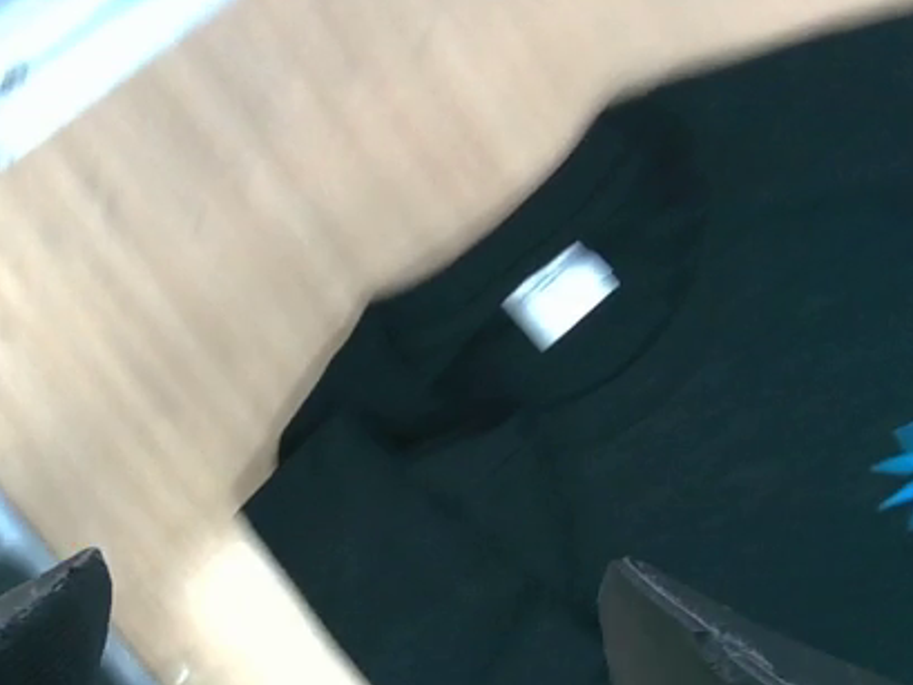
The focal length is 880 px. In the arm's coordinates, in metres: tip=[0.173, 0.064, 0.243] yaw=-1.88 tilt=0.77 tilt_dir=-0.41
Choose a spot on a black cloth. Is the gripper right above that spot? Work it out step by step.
Black cloth: at (842, 224)
Spot straight below the gripper: (314, 460)
Offset right in the picture ≈ 0.236 m
Offset up in the picture ≈ 0.104 m
Picture right, in the arm's axes = (cos(yaw), sin(yaw)) = (cos(-1.88), sin(-1.88)) = (-0.304, -0.953)
Picture up, in the arm's axes = (-sin(yaw), cos(yaw)) = (0.953, -0.304)
Move = offset right × picture right + offset up × picture up = 0.236 × (-0.304, -0.953) + 0.104 × (0.953, -0.304) = (0.027, -0.257) m
Target = tip + move = (0.173, 0.064) + (0.027, -0.257) = (0.200, -0.193) m
Length of the move = √(0.027² + (-0.257)²) = 0.258 m
Lined up (within 0.02 m)? 0.258 ≥ 0.02, so no
